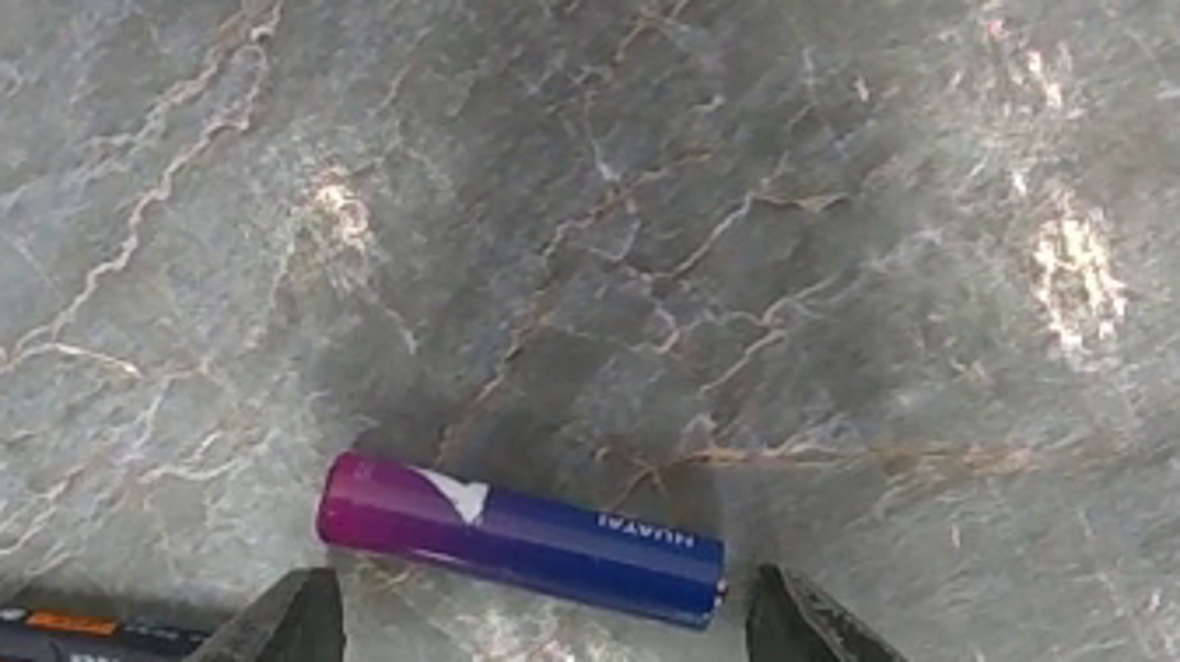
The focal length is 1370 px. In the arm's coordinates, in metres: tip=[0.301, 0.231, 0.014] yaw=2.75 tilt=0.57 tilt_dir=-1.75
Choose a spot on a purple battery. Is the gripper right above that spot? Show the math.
Purple battery: at (383, 509)
Spot straight below the gripper: (547, 590)
Offset right in the image ≈ -0.015 m
Offset up in the image ≈ 0.013 m
Image right, in the arm's axes = (cos(yaw), sin(yaw)) = (cos(2.75), sin(2.75)) = (-0.924, 0.382)
Image up, in the arm's axes = (-sin(yaw), cos(yaw)) = (-0.382, -0.924)
Move = offset right × image right + offset up × image up = -0.015 × (-0.924, 0.382) + 0.013 × (-0.382, -0.924) = (0.009, -0.018) m
Target = tip + move = (0.301, 0.231) + (0.009, -0.018) = (0.310, 0.213) m
Length of the move = √(0.009² + (-0.018)²) = 0.02012 m
Lined up (within 0.02 m)? 0.02012 ≥ 0.02, so no
